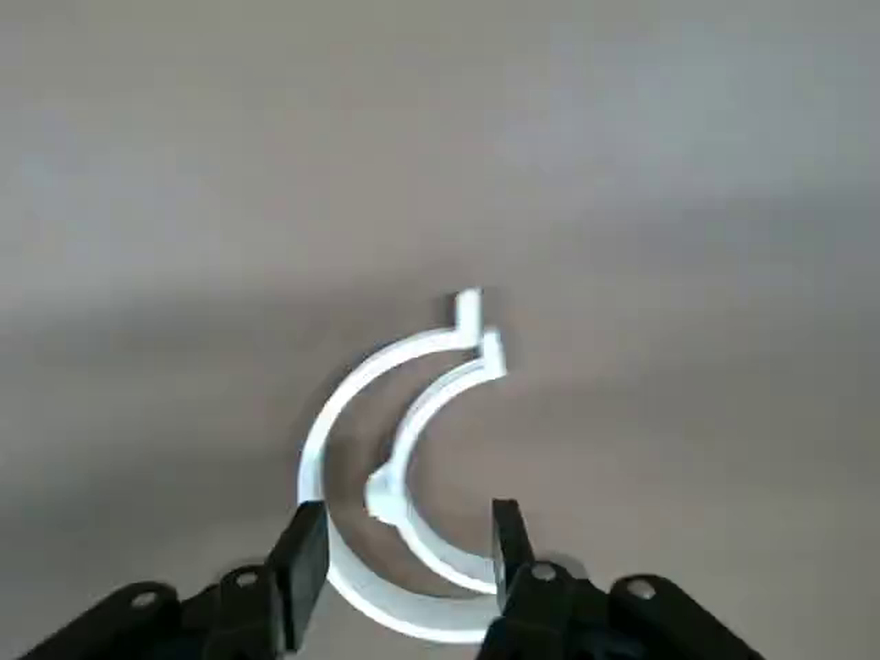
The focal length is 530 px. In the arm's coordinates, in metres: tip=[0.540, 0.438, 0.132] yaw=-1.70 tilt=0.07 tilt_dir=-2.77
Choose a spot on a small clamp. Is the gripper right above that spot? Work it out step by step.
Small clamp: at (428, 400)
Spot straight below the gripper: (418, 403)
Gap right in the image: about 0.005 m
Gap up in the image: about 0.001 m
Image right, in the arm's axes = (cos(yaw), sin(yaw)) = (cos(-1.70), sin(-1.70)) = (-0.129, -0.992)
Image up, in the arm's axes = (-sin(yaw), cos(yaw)) = (0.992, -0.129)
Move = gap right * image right + gap up * image up = 0.005 * (-0.129, -0.992) + 0.001 * (0.992, -0.129) = (0.000, -0.005) m
Target = tip + move = (0.540, 0.438) + (0.000, -0.005) = (0.540, 0.433) m
Distance to move = sqrt(0.000^2 + (-0.005)^2) = 0.005 m
Lined up (within 0.02 m)? 0.005 < 0.02, so yes
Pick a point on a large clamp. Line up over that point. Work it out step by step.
Large clamp: at (322, 425)
Spot straight below the gripper: (418, 403)
Gap right in the image: about -0.047 m
Gap up in the image: about -0.010 m
Image right, in the arm's axes = (cos(yaw), sin(yaw)) = (cos(-1.70), sin(-1.70)) = (-0.129, -0.992)
Image up, in the arm's axes = (-sin(yaw), cos(yaw)) = (0.992, -0.129)
Move = gap right * image right + gap up * image up = -0.047 * (-0.129, -0.992) + (-0.010) * (0.992, -0.129) = (-0.004, 0.048) m
Target = tip + move = (0.540, 0.438) + (-0.004, 0.048) = (0.536, 0.486) m
Distance to move = sqrt((-0.004)^2 + 0.048^2) = 0.048 m
Lined up already (within 0.02 m)? 0.048 >= 0.02, so no
